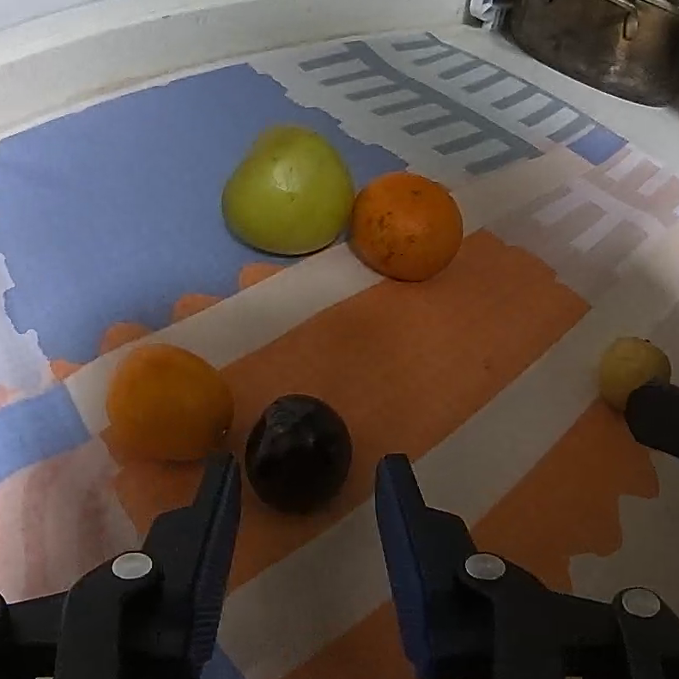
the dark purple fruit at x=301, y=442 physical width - 27 mm
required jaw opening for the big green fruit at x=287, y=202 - 42 mm
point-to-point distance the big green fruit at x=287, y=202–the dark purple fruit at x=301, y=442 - 86 mm
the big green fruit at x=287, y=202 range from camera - 174 mm
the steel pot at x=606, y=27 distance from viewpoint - 335 mm
